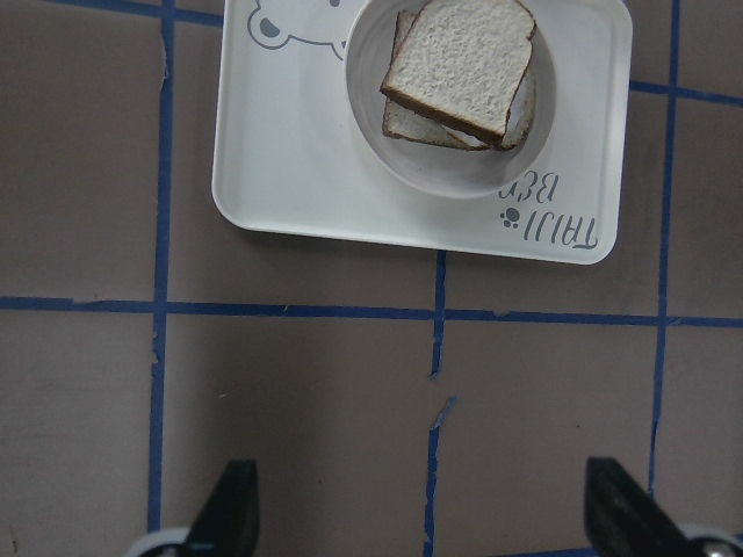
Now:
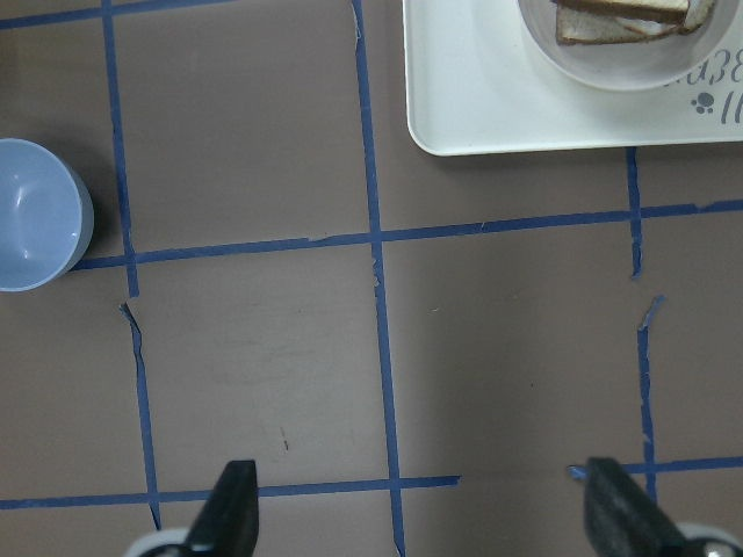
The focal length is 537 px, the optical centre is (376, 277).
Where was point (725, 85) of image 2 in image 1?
[530, 204]
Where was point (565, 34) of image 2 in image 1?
[391, 127]
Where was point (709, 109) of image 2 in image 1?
[515, 224]
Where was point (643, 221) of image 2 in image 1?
[446, 322]
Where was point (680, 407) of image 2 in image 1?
[457, 510]
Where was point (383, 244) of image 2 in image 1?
[168, 316]
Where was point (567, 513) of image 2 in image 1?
out of view
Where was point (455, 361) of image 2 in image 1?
[236, 454]
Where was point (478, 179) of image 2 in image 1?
[286, 258]
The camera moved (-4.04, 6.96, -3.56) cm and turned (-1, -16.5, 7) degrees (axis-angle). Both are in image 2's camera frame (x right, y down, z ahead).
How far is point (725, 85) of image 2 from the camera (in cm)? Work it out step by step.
Match in image 1: (530, 204)
Lens distortion: small
Without the rotation = (530, 204) rotated by (1, 16.5, -7) degrees = (706, 153)
Parallax in y = 153 − 85 = 68 px
Pixels from centre = 153 − 277 = -124 px
Depth = (focal length × move down − pixels from centre × move ahead) / parallax = (537 × 6.96 − (-124) × (-3.56)) / 68 = (3737.52 − 441.44) / 68 = 3296.08 / 68 = 48.5 cm
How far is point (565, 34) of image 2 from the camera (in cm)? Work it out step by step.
Match in image 1: (391, 127)
Lens distortion: small
Without the rotation = (391, 127) rotated by (1, 16.5, -7) degrees = (531, 99)
Parallax in y = 99 − 34 = 65 px
Pixels from centre = 99 − 277 = -178 px
Depth = (focal length × move down − pixels from centre × move ahead) / parallax = (537 × 6.96 − (-178) × (-3.56)) / 65 = (3737.52 − 633.68) / 65 = 3103.84 / 65 = 47.8 cm
